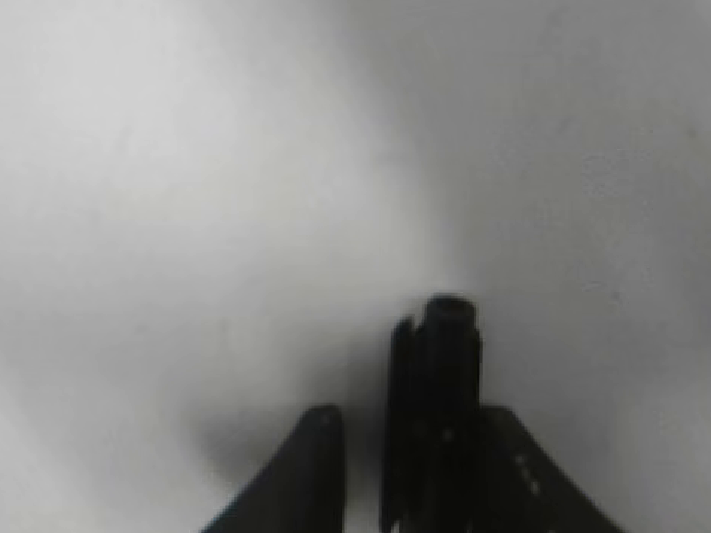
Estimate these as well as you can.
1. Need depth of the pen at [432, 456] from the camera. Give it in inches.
4.3 inches
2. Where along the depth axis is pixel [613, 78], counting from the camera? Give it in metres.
0.095 metres
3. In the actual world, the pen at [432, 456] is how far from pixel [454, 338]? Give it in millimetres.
19 millimetres
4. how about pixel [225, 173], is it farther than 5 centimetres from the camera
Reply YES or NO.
YES
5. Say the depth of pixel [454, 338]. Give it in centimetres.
10.5 centimetres
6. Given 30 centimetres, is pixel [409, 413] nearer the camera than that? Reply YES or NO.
YES
